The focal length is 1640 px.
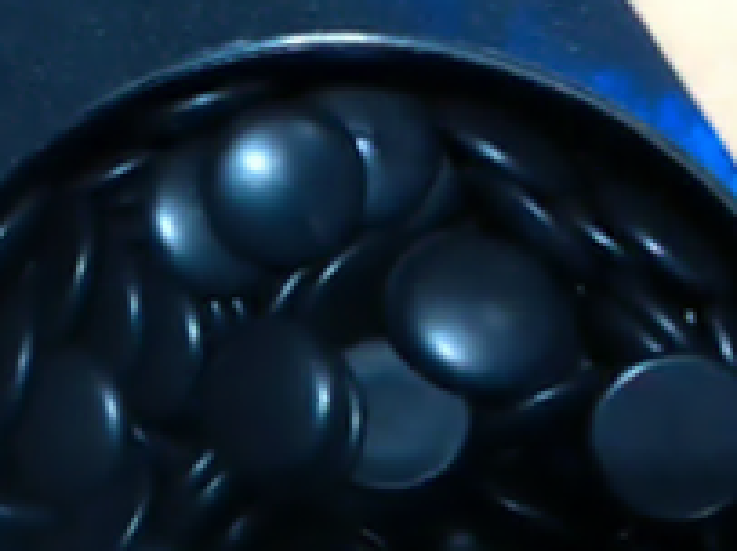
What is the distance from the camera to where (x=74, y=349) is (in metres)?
0.21

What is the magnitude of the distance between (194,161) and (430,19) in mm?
58

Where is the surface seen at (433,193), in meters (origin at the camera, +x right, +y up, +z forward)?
(0.008, 0.011, 0.217)

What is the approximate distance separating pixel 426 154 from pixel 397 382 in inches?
1.18

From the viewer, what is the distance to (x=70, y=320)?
0.21 m

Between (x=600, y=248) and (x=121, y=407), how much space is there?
0.212 feet

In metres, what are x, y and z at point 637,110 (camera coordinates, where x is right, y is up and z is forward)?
(0.040, 0.025, 0.259)

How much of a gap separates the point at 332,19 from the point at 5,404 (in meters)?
0.08

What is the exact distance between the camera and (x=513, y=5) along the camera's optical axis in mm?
258

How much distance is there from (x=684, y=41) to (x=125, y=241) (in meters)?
0.10

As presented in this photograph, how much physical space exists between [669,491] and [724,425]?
1.0 cm

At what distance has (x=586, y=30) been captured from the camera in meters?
0.26

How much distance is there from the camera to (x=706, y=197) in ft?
0.68

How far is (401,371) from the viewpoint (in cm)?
21.7

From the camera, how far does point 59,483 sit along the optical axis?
21.5 cm

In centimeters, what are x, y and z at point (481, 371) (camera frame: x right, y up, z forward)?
(1.4, -1.2, 21.6)

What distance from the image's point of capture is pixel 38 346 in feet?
0.70

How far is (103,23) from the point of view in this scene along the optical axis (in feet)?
0.83
